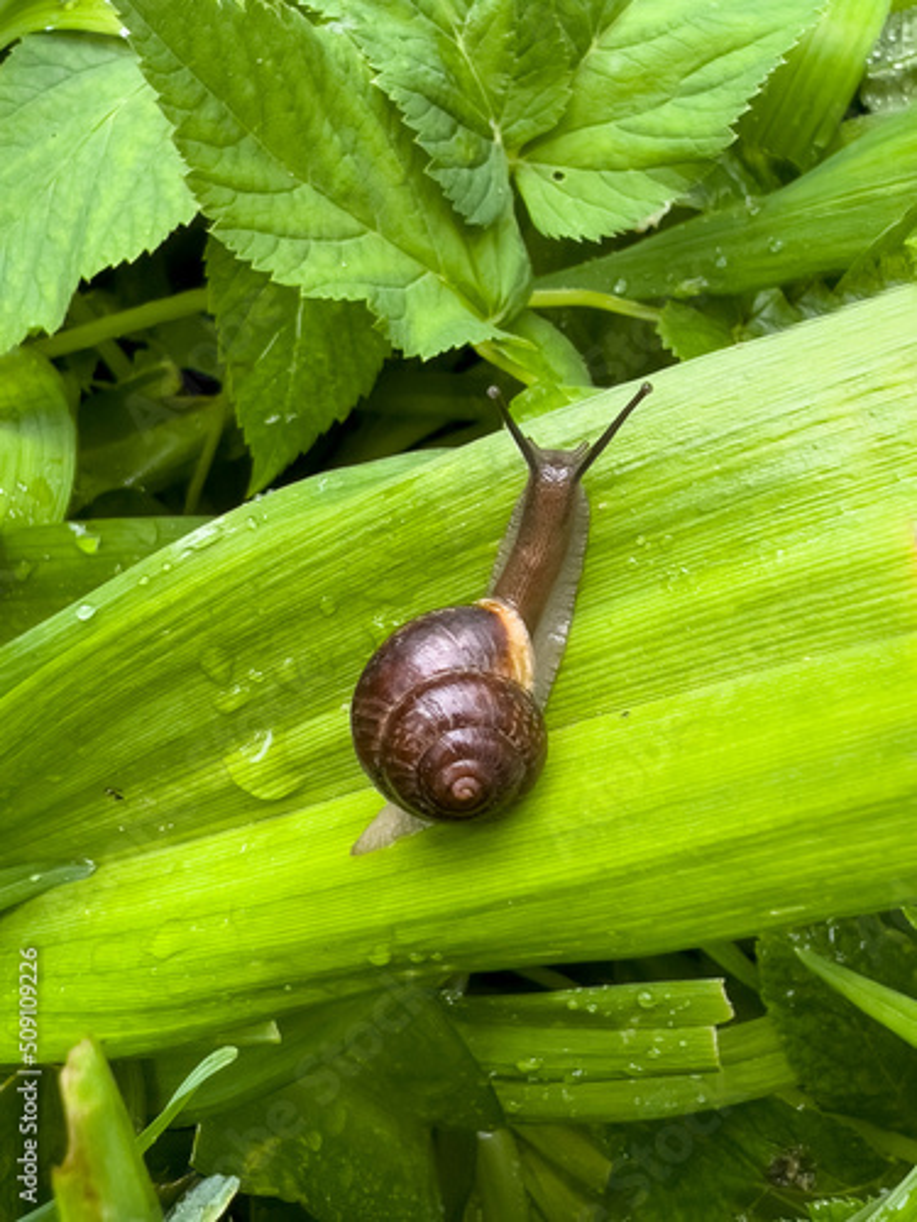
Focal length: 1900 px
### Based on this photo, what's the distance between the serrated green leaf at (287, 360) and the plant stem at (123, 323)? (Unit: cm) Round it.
It comes to 3 cm.

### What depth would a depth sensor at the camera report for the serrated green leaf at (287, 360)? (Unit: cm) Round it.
About 22 cm.

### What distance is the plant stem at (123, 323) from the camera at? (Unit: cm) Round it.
23 cm or so.

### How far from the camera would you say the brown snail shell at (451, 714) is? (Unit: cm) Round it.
I'd estimate 19 cm.

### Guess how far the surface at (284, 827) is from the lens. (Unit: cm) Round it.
Estimated at 20 cm.

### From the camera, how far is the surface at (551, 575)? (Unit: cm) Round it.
Roughly 19 cm from the viewpoint.

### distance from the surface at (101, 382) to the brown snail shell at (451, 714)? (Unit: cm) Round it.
Approximately 8 cm.

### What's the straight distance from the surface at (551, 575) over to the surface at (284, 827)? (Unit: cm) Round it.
4 cm or so.

